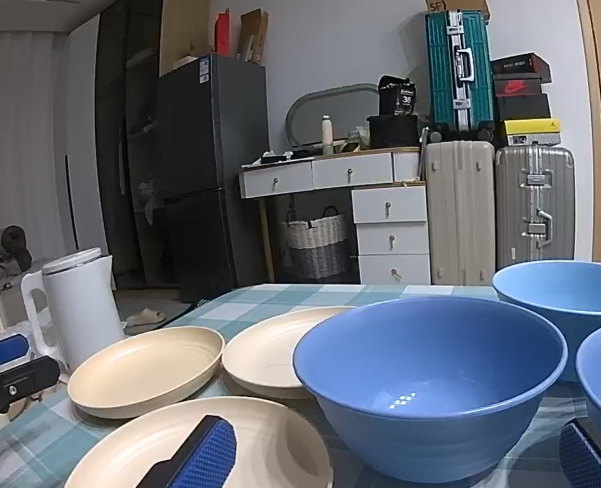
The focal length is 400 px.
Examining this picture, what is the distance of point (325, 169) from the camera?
1796 mm

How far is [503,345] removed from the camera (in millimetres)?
233

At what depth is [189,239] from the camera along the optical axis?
2208mm

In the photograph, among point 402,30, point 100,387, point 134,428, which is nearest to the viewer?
point 134,428

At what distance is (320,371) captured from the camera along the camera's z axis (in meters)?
0.24

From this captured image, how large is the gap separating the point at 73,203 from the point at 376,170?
2309mm

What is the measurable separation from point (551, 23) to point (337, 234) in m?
1.64

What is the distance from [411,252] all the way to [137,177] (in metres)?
1.78

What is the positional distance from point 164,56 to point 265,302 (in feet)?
6.91

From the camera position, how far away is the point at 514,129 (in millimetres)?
1466

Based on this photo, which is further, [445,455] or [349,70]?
[349,70]

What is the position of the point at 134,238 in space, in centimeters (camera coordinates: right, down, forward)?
(-115.5, -7.3, 253.7)

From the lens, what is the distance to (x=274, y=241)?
7.269 ft

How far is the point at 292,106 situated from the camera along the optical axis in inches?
87.11

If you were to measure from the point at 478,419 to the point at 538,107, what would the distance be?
67.94 inches

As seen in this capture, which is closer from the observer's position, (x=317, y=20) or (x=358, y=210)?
(x=358, y=210)

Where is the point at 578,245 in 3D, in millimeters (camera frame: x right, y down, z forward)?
(1454, -40, 1694)

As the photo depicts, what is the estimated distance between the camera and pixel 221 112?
200.7 cm

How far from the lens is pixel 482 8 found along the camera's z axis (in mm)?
1483

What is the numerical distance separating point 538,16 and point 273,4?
159.9 centimetres

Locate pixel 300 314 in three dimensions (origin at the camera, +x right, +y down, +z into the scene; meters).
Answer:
(-0.001, 0.086, 0.480)

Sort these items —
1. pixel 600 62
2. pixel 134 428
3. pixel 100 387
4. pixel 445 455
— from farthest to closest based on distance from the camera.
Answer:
pixel 600 62 → pixel 100 387 → pixel 134 428 → pixel 445 455

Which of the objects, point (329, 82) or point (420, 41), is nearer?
point (420, 41)
